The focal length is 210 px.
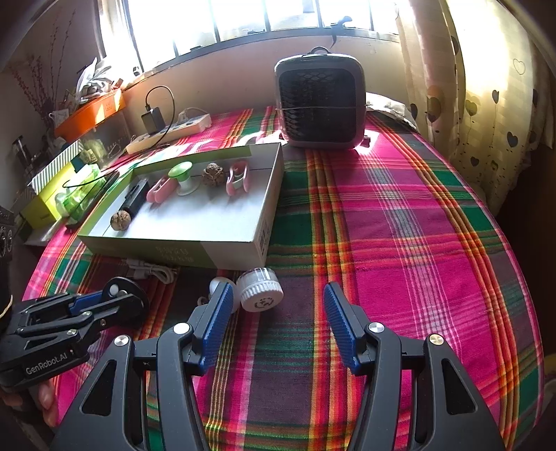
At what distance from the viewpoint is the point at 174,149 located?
37.2 cm

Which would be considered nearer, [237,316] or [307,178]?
[237,316]

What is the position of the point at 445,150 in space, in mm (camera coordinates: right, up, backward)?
(329, 161, -296)

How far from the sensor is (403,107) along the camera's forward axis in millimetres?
312

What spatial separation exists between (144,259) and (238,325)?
0.11m

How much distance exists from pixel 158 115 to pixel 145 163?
0.577 feet

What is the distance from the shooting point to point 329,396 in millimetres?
92

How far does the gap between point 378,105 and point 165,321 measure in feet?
1.47

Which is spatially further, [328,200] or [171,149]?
[171,149]

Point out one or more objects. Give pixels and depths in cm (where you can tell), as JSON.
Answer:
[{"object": "white ribbed cap", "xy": [261, 295], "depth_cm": 12.0}, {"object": "pale ball", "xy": [234, 295]}, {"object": "grey heater", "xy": [321, 104], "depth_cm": 22.0}]

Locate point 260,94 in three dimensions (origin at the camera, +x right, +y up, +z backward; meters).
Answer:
(-0.044, 0.376, -0.495)

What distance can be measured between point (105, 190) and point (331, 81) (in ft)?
1.42

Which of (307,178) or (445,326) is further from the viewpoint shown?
(307,178)

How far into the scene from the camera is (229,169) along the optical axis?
0.26 m

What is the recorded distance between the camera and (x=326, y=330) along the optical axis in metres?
0.12

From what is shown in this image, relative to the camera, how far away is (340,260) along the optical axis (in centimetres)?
15.5

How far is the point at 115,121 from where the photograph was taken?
0.48 metres

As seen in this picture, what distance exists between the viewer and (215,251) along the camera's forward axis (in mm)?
143
